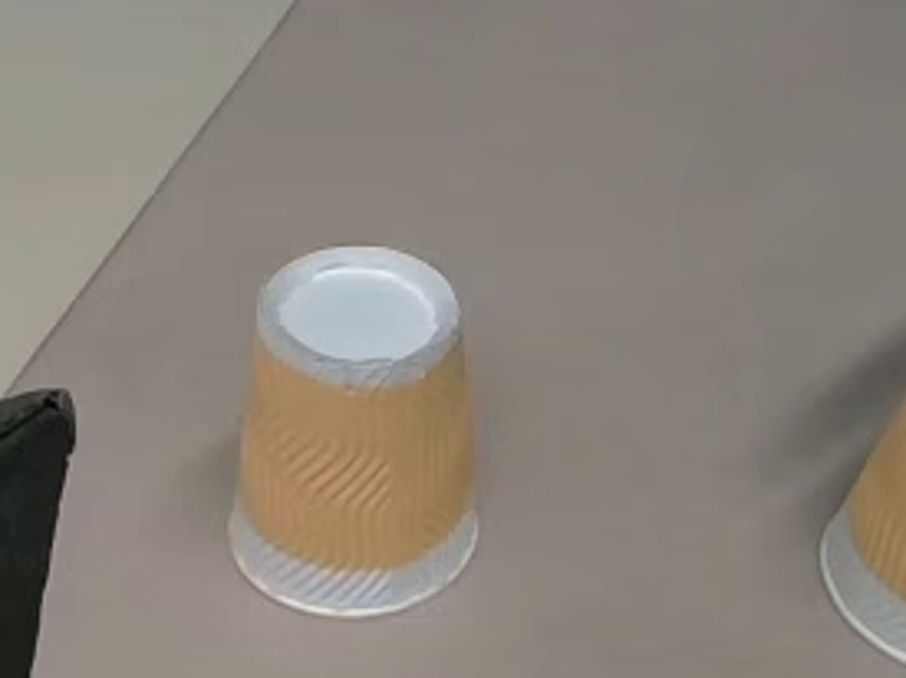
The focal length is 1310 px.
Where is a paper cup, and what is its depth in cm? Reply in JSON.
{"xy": [350, 518], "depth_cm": 35.3}
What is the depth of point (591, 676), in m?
0.354
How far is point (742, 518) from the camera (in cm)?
40.0
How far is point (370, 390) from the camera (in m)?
0.340
